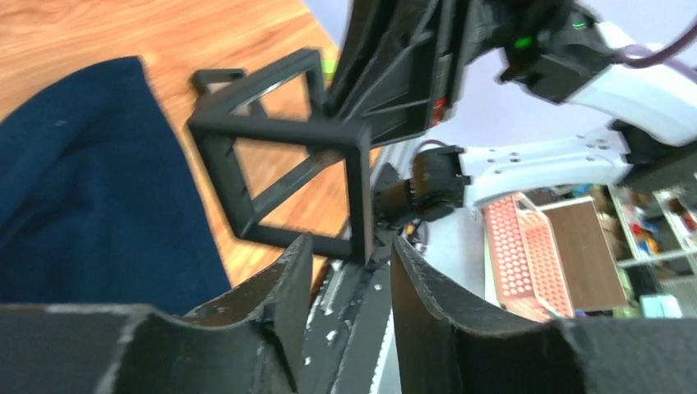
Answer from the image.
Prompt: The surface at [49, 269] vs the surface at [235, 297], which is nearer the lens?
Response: surface at [235, 297]

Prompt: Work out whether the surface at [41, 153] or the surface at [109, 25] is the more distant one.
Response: surface at [109, 25]

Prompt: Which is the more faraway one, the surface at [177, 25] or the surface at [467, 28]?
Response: surface at [177, 25]

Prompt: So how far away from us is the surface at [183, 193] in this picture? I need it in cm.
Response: 33.7

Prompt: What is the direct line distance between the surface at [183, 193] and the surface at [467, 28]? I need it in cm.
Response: 27.9

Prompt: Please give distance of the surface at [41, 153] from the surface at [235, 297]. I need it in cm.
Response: 25.5

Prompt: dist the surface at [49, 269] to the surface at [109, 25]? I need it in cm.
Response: 24.9

